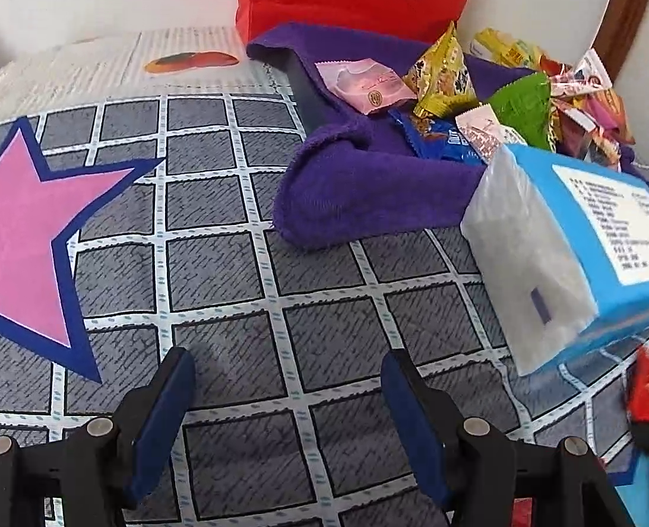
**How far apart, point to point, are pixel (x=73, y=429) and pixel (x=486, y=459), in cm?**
12.0

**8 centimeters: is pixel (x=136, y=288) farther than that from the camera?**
yes

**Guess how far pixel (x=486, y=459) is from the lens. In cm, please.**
6.6

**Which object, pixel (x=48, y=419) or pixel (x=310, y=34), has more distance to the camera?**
pixel (x=310, y=34)

